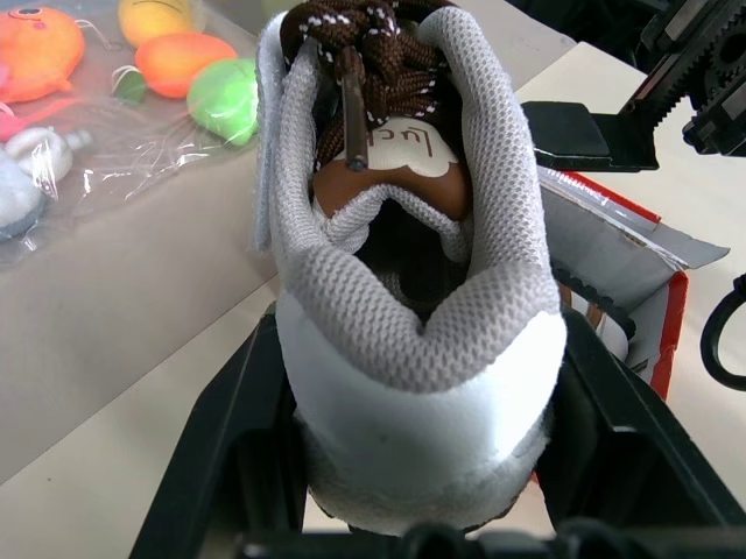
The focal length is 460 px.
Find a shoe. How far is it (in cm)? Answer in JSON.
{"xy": [421, 326], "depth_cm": 6.0}
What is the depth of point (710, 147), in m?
0.15
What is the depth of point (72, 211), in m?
0.32
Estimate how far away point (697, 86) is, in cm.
14.5
